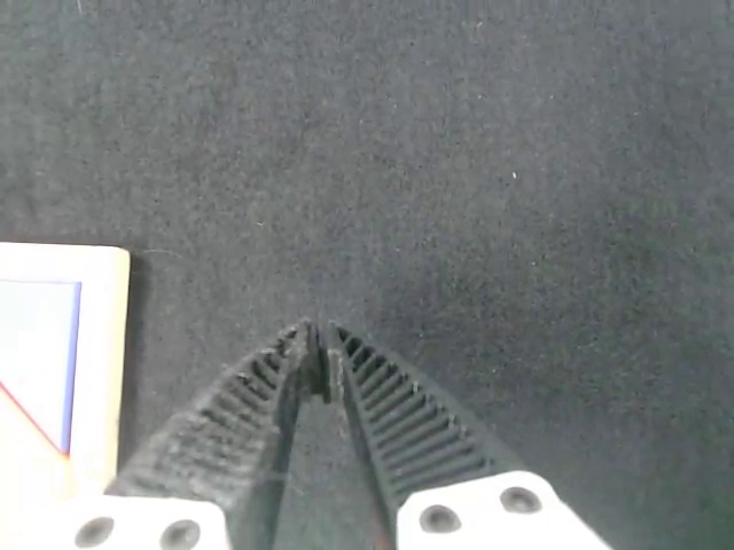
distance camera the surface at (688, 233)
[inches] Just the number. Answer: 6.2
How far apart are the surface at (725, 372) and the surface at (688, 233) in real space, point to point? [inches] Just the number. Answer: 1.7
What's the distance from my viewpoint to the surface at (401, 376)? [inches] Just the number. Answer: 4.2
Give me the range from the camera to the surface at (725, 372). [inches] Just the number. Answer: 6.1
